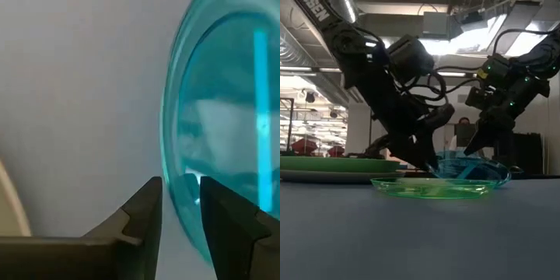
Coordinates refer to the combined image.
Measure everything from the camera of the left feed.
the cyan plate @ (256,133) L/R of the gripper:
right
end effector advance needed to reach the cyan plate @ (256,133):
2 inches
